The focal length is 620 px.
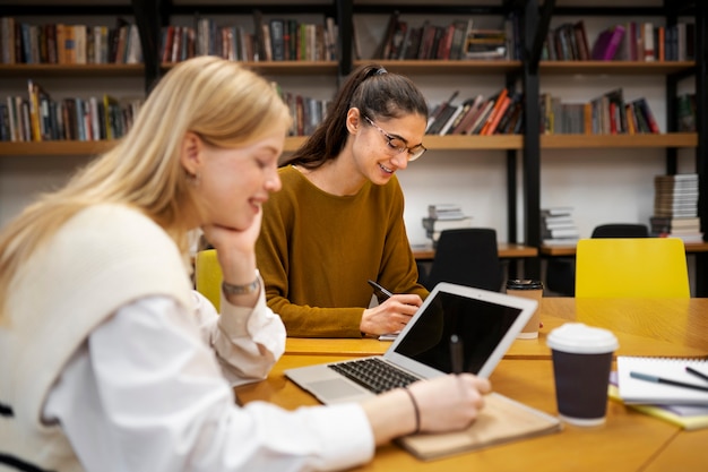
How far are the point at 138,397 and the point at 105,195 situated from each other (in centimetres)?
30

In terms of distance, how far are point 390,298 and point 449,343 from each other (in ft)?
1.27

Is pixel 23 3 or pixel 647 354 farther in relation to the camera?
pixel 23 3

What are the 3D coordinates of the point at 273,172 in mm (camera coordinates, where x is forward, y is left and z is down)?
(962, 125, -98)

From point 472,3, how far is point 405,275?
3.00m

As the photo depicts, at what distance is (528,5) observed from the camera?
3988 mm

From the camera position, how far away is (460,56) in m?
4.09

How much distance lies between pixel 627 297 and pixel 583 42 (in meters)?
2.51

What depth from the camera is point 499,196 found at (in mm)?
4461

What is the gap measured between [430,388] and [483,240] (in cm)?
266

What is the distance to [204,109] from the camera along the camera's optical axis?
34.2 inches

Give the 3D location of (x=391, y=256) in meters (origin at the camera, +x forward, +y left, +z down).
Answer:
(1.94, -0.12, 0.06)

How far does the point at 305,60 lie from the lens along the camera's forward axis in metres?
3.96

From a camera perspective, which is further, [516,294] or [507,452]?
[516,294]

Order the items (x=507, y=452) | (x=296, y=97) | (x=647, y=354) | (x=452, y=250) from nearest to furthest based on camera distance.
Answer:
1. (x=507, y=452)
2. (x=647, y=354)
3. (x=452, y=250)
4. (x=296, y=97)

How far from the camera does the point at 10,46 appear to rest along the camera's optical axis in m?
3.86

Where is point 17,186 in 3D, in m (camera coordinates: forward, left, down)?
(4.20, 2.28, -0.34)

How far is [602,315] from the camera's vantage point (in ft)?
5.75

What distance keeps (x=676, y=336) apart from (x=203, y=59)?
125 cm

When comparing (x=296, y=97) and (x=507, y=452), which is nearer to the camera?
(x=507, y=452)

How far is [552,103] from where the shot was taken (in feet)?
13.7

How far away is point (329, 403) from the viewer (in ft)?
3.23

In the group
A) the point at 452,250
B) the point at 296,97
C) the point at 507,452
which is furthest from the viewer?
the point at 296,97
